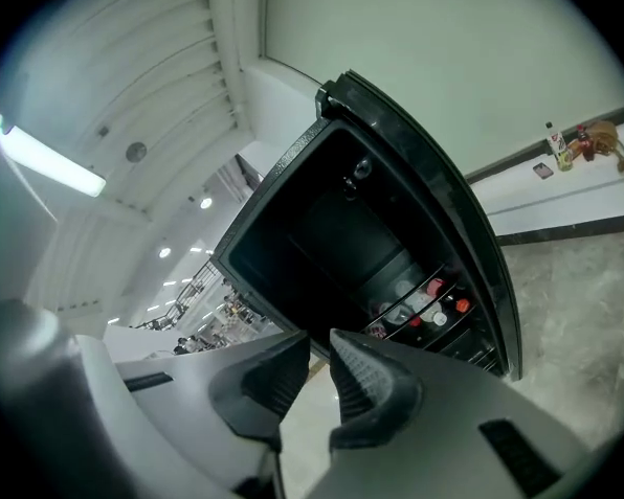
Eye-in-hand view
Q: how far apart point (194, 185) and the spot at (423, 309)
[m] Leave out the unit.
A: 2.947
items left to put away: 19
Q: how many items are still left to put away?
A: there are 19 items left to put away.
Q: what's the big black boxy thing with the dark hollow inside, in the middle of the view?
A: it looks like a small black fridge.
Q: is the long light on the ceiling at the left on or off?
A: switched on
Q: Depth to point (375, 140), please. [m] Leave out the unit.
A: 0.206
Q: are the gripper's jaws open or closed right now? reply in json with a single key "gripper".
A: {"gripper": "open"}
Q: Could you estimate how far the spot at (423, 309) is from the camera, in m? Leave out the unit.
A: 0.340
